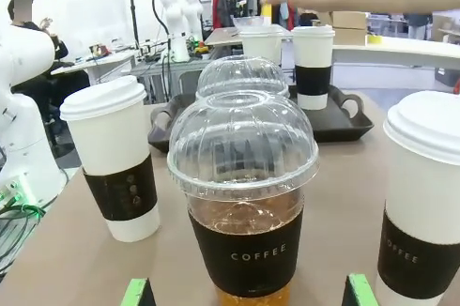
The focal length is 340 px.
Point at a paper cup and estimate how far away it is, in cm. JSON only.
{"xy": [314, 41], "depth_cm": 59.7}
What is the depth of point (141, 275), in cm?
31.7
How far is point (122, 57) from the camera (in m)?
2.095
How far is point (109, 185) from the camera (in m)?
0.315
